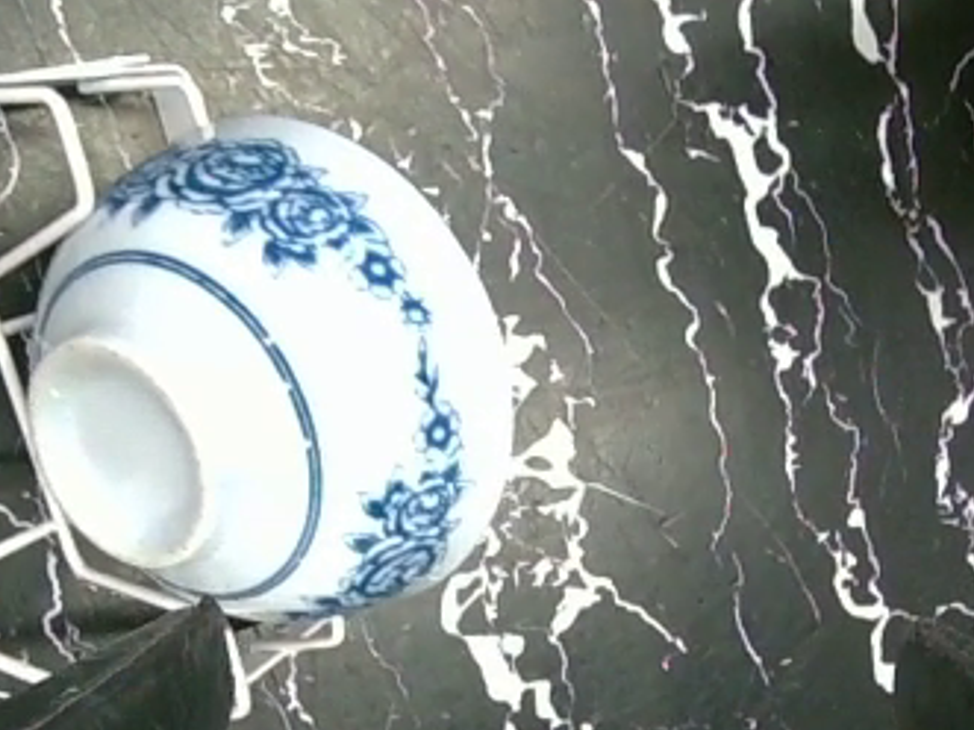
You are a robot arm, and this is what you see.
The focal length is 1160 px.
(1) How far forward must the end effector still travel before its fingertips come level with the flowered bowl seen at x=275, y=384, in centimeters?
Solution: Roughly 7.1 centimeters.
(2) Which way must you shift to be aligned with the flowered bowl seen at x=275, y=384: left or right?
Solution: Confirmed: left.
